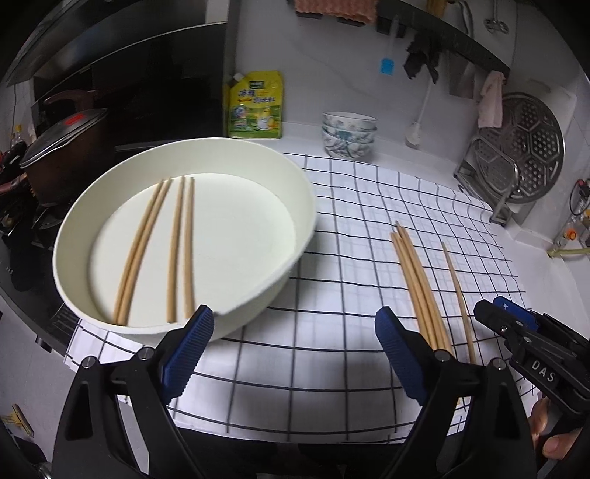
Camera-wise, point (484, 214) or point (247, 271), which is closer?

point (247, 271)

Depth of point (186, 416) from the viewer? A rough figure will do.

approx. 13 cm

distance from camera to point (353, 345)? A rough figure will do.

approx. 20 cm

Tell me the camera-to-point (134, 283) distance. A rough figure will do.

approx. 18 cm

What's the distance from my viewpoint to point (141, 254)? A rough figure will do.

approx. 20 cm

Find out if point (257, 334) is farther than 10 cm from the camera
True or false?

true

